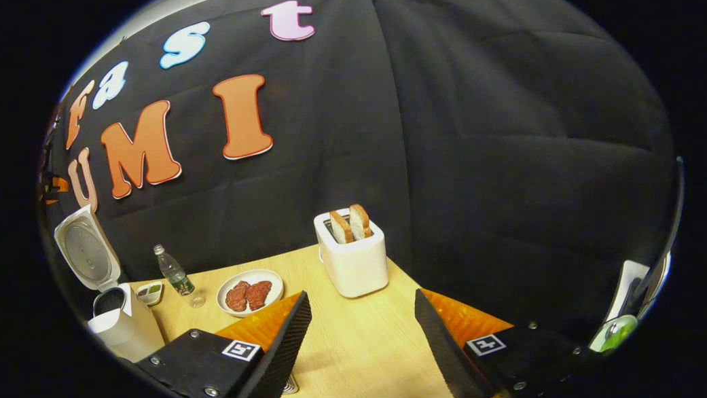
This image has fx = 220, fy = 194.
Could you tell me how far apart the wooden table @ (363,356) and the white toaster @ (352,260) really are?
221 millimetres.
Could you tell me how far apart the point at (426,278) and the point at (214,142) really are?
1046 millimetres.
Could you tell me how far apart the point at (376,203) and the point at (338,168) really are?
223 millimetres.
Could you tell me how far apart the point at (217,128) and the point at (267,102) really are?
188 millimetres.
What's the range from the camera to the point at (426,278)?
903 millimetres.
